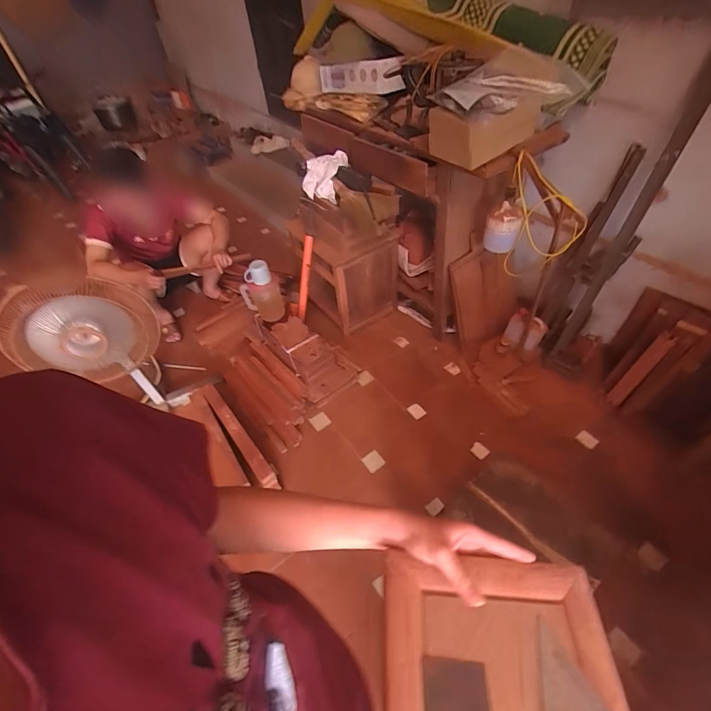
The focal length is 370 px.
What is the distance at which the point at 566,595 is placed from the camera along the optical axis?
422 millimetres

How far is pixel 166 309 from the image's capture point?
7.661 ft

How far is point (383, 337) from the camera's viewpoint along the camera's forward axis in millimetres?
1944

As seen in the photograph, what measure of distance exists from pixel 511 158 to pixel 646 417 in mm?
1136

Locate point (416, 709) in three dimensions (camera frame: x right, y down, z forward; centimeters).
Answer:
(5.7, 33.1, 34.9)

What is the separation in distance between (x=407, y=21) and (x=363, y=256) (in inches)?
37.56

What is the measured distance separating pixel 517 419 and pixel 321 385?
86.0 cm

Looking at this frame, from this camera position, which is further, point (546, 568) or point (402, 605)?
point (546, 568)

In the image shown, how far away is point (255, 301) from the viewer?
173.9 cm

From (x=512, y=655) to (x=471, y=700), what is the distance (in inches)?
2.36

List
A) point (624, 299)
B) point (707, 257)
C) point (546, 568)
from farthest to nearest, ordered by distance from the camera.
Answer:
point (624, 299) > point (707, 257) > point (546, 568)

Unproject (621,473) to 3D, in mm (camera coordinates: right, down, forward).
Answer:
(1008, 447, 1413)

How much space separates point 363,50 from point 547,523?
7.099ft

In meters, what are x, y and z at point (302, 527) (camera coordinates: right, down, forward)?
(-0.063, 0.205, 0.443)

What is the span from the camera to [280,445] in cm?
155.4

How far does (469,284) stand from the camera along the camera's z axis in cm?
179.5

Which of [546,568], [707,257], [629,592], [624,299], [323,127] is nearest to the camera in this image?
[546,568]

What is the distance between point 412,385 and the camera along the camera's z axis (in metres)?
1.837

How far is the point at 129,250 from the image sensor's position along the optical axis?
198.9cm

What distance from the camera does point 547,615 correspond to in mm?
407

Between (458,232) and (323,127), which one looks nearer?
(458,232)

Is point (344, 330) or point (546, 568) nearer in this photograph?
point (546, 568)

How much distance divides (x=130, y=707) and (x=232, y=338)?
6.881 ft
